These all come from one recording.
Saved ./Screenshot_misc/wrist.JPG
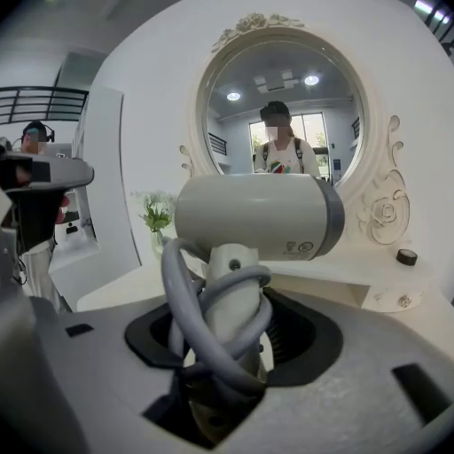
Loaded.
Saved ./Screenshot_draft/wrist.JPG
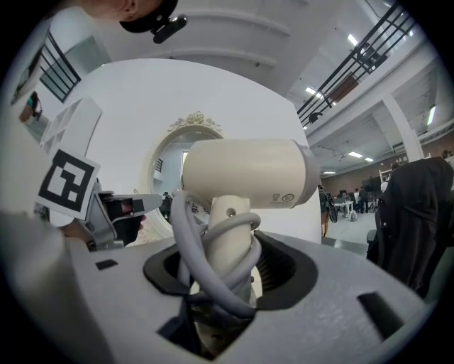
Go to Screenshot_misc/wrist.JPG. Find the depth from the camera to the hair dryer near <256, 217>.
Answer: Maybe 9.2 centimetres.
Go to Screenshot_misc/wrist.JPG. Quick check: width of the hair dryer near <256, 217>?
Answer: The hair dryer near <256, 217>: about 6.6 centimetres.
